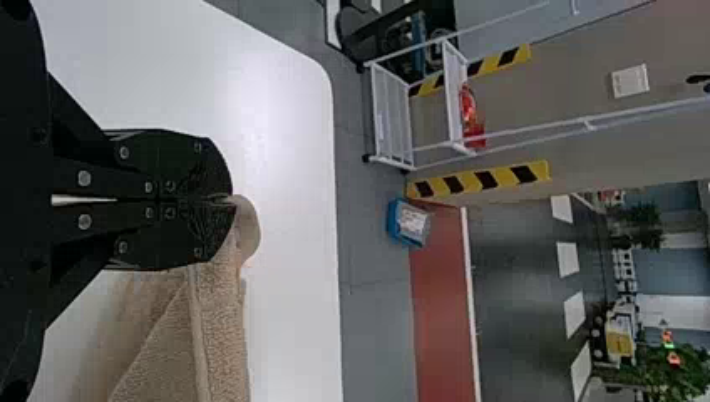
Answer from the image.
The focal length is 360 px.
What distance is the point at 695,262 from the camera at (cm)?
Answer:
About 1037.7 centimeters.
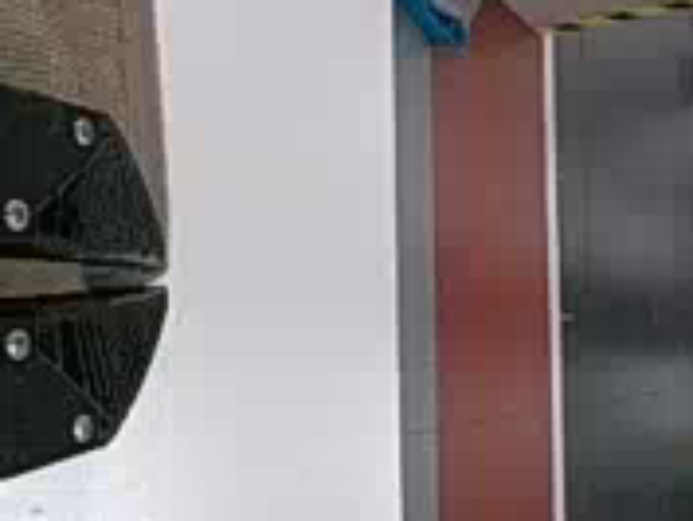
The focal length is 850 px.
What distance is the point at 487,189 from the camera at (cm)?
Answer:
About 249.7 centimeters.
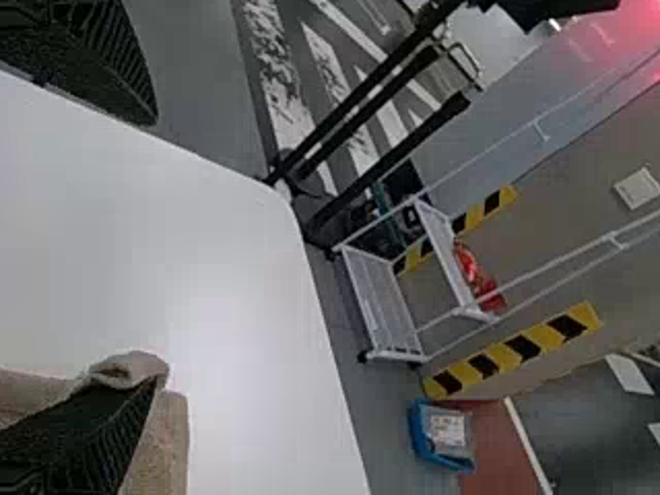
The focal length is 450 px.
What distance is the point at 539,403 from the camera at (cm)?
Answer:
About 299.8 centimeters.
